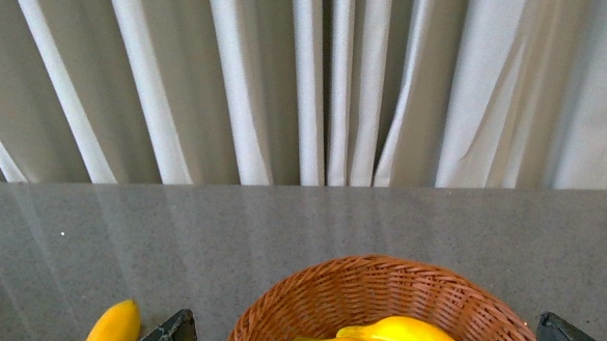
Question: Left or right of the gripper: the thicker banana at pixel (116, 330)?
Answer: left

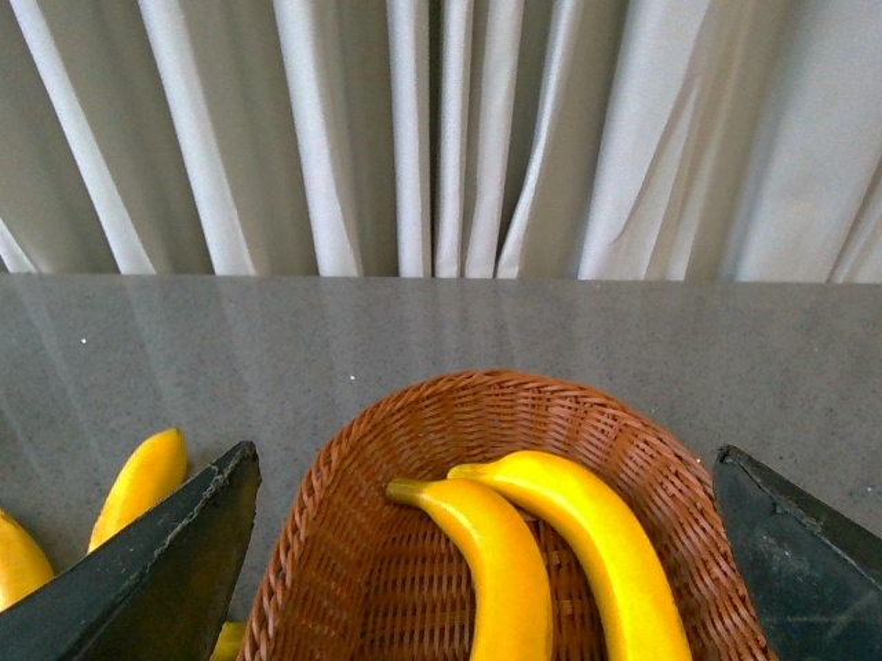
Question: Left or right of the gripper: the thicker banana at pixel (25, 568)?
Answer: left

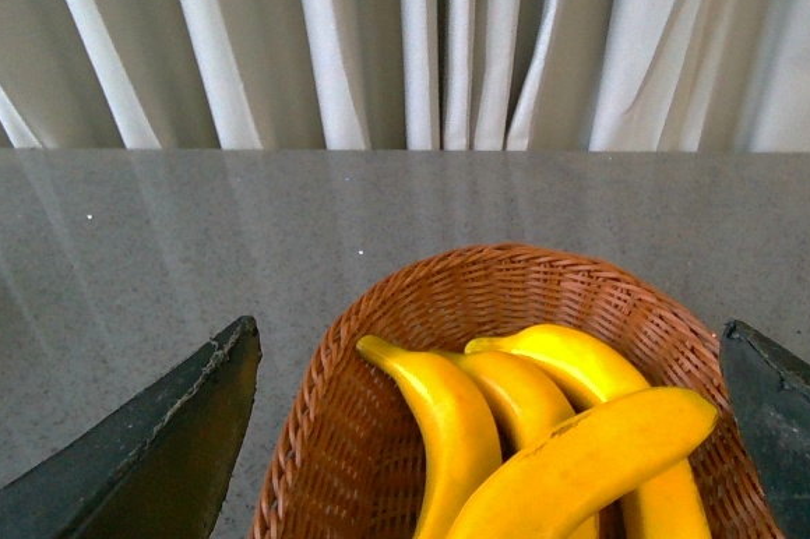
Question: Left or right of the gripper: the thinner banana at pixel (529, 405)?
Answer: right

